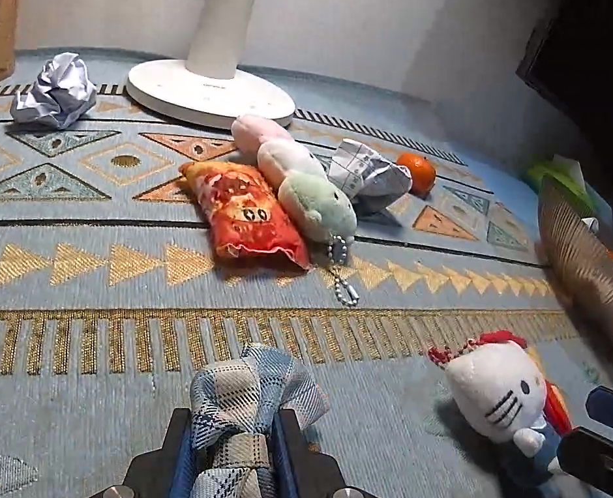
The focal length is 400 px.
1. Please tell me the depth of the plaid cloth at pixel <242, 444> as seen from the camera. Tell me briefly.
4.0in.
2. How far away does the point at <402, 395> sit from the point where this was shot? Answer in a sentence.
Its depth is about 6.8in.
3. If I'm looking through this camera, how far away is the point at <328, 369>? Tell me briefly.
6.6in.
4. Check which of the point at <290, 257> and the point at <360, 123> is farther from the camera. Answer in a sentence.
The point at <360, 123> is the farther one.
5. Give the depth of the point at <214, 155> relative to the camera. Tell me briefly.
About 10.9in.
